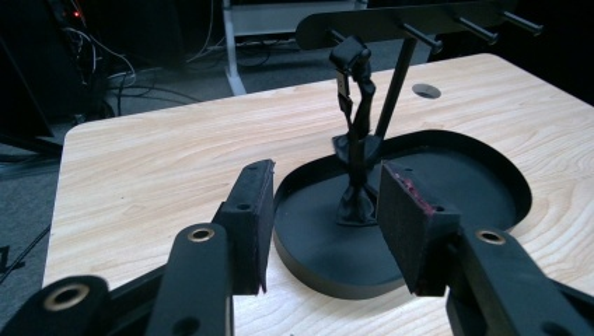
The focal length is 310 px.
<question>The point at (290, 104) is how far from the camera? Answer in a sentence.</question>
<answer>In camera coordinates, the point at (290, 104) has a depth of 47.4 cm.</answer>
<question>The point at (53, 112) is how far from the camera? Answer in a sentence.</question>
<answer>In camera coordinates, the point at (53, 112) has a depth of 128.1 cm.</answer>
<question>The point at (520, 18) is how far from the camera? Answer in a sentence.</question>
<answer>In camera coordinates, the point at (520, 18) has a depth of 27.4 cm.</answer>
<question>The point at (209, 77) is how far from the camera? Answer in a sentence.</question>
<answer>In camera coordinates, the point at (209, 77) has a depth of 170.4 cm.</answer>
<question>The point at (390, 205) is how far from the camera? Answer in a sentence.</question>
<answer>In camera coordinates, the point at (390, 205) has a depth of 9.4 cm.</answer>
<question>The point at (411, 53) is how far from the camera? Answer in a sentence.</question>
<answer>In camera coordinates, the point at (411, 53) has a depth of 26.8 cm.</answer>
